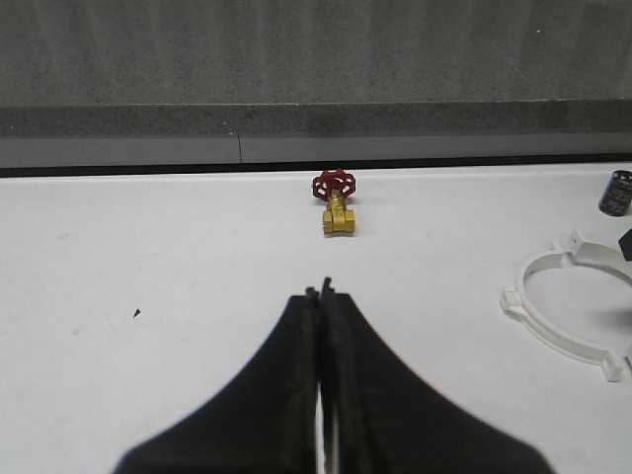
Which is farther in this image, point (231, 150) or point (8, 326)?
point (231, 150)

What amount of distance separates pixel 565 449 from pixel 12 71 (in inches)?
28.58

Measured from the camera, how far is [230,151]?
619 millimetres

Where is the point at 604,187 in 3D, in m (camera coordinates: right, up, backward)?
(0.356, 0.035, -0.605)

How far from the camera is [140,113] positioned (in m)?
0.565

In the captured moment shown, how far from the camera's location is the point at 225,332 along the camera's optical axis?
0.430 meters

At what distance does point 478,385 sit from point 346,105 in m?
0.334

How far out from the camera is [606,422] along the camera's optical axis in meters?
0.365

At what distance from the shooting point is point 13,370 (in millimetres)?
397

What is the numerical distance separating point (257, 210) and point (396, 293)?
19.5cm

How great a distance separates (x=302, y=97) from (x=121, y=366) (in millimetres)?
350

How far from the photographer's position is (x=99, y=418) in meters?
0.367

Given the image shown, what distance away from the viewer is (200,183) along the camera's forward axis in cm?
61.1

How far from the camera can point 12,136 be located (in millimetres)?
577

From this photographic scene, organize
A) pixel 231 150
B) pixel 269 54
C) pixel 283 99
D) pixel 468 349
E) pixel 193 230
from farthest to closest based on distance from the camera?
1. pixel 269 54
2. pixel 231 150
3. pixel 283 99
4. pixel 193 230
5. pixel 468 349

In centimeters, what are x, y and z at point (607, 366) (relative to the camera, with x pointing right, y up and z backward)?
(23.5, -12.3, -39.5)

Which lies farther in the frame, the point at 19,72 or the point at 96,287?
the point at 19,72

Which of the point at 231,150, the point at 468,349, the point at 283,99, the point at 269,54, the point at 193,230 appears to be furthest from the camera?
the point at 269,54

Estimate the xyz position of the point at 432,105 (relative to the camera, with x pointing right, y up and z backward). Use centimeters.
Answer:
(13.6, 12.9, -57.2)

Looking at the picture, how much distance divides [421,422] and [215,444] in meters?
0.028

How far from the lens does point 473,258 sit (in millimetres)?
506

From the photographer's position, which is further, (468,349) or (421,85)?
(421,85)

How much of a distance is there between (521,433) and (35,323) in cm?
41.5
